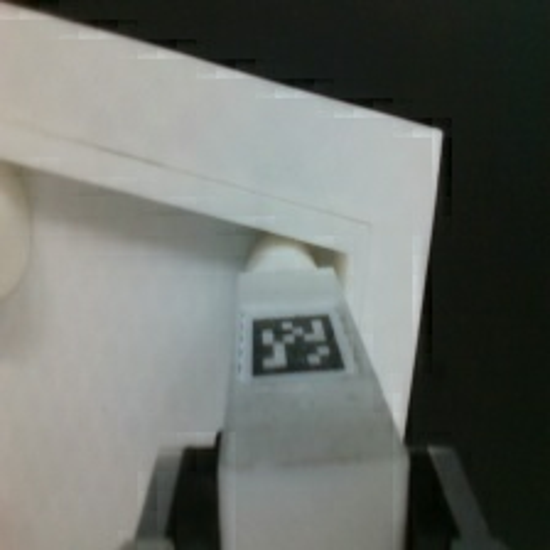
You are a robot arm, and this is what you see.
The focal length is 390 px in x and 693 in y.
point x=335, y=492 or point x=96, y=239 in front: point x=335, y=492
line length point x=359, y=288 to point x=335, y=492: 7.1 cm
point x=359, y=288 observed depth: 13.1 cm
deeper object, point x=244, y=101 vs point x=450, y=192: point x=450, y=192
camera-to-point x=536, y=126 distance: 15.5 cm
